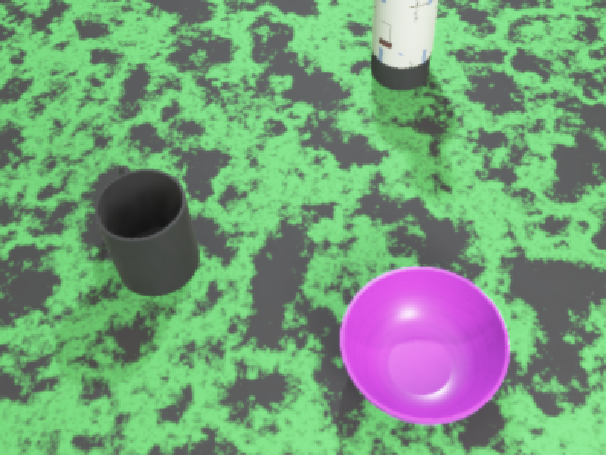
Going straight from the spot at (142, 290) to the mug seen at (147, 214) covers 8.3 centimetres.
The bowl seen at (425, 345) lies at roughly 75.8 centimetres from the camera.
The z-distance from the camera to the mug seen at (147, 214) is 82.8 centimetres.
